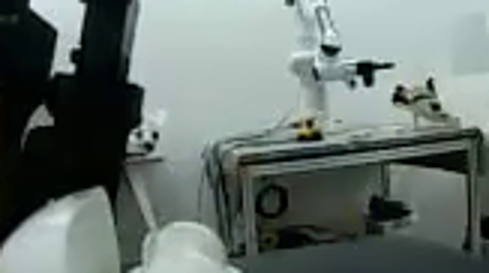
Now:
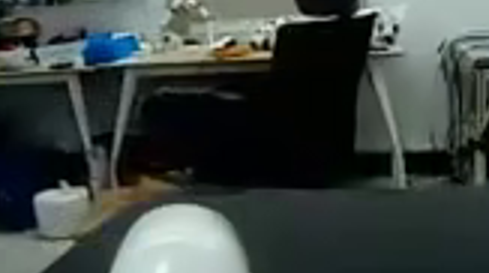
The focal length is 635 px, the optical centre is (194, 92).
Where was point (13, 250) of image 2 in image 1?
out of view
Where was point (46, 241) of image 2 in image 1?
out of view
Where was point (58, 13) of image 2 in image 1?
out of view
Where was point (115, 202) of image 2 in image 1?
out of view
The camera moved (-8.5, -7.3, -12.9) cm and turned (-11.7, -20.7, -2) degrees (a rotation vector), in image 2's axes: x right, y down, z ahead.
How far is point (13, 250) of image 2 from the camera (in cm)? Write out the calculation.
Match in image 1: out of view, so can't triangulate
Estimated depth ≈ 268.3 cm
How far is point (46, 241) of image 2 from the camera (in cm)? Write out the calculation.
Match in image 1: out of view, so can't triangulate
Estimated depth ≈ 276.4 cm
